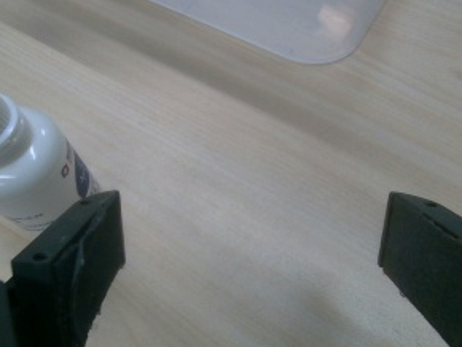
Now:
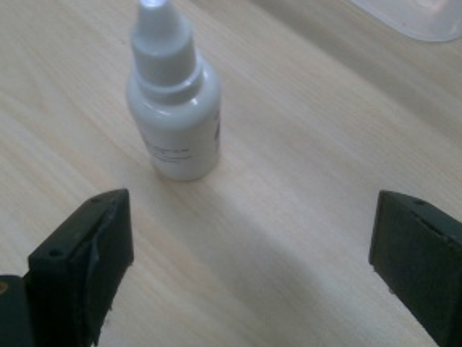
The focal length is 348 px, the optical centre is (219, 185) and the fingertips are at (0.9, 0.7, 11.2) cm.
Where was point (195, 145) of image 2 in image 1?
[49, 207]
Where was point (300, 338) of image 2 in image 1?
out of view
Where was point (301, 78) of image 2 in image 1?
[193, 118]
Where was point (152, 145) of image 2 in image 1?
[6, 216]
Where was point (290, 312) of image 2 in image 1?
out of view
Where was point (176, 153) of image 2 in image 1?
[31, 220]
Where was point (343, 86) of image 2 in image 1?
[237, 119]
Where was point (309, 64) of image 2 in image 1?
[200, 102]
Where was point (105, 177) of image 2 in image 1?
out of view
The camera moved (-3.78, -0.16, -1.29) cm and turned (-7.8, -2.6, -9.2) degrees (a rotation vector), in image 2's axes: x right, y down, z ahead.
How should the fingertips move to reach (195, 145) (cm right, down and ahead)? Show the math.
Same point in image 1: (49, 207)
Lens distortion: small
With the camera's turn undone = (49, 207) rotated by (7.8, 2.6, 9.2) degrees = (70, 134)
Disparity in x = 70 - 195 = -125 px
Pixels from centre = 70 - 219 = -149 px
Depth = (focal length * move right - pixels from centre * move ahead) / disparity = (348 * (-3.78) - (-149) * (-1.29)) / (-125) = (-1315.44 - 192.21) / (-125) = -1507.65 / (-125) = 12.1 cm
Right of the camera = (x - centre x) * depth / focal length = (195 - 219) * 12.1 / 348 = -0.8 cm
Down from the camera = (y - centre y) * depth / focal length = (145 - 185) * 12.1 / 348 = -1.4 cm
Offset = (right, down, depth) - fingertips = (-0.8, -1.4, 12.1) - (0.9, 0.7, 11.2) = (-1.7, -2.1, 0.9) cm
Would the fingertips close on that exact spot? maybe
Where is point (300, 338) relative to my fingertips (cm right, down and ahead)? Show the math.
Same point in image 1: out of view, so can't triangulate
Depth: about 13.3 cm
Right of the camera = (x - centre x) * depth / focal length = (300 - 219) * 13.3 / 348 = 3.1 cm
Down from the camera = (y - centre y) * depth / focal length = (338 - 185) * 13.3 / 348 = 5.8 cm
Offset = (right, down, depth) - fingertips = (3.1, 5.8, 13.3) - (0.9, 0.7, 11.2) = (2.2, 5.1, 2.1) cm
Would the fingertips close on that exact spot? no
